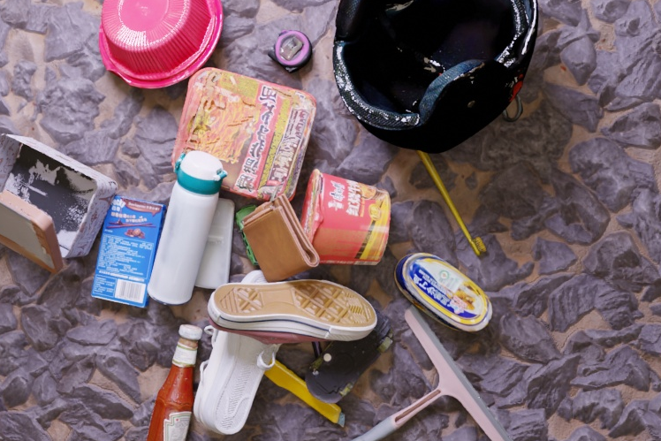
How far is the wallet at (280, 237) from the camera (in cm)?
111.5
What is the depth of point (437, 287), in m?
1.14
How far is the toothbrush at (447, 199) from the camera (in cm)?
118.0
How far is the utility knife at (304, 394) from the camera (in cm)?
121.2
